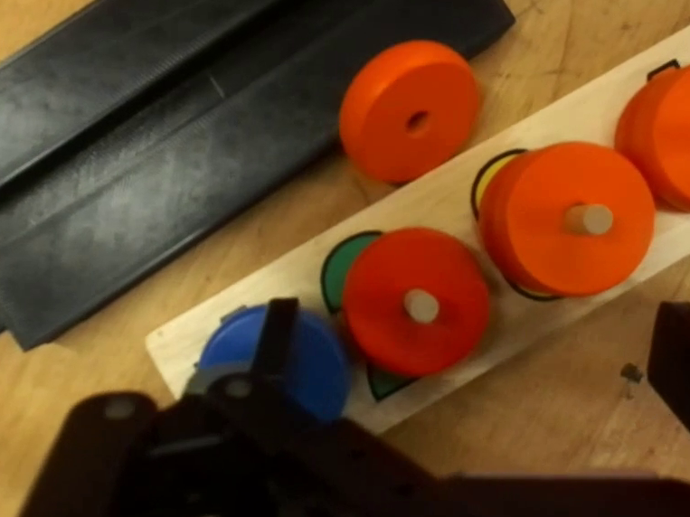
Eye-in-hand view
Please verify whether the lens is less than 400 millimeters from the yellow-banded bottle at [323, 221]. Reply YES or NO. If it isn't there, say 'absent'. absent
Guess how far the surface at [82, 302] is from the lens. The camera is 166 millimeters from the surface at [82, 302].
Tell me how far into the scene the surface at [74, 85] sits, measured from the camera. Roughly 163 millimeters.
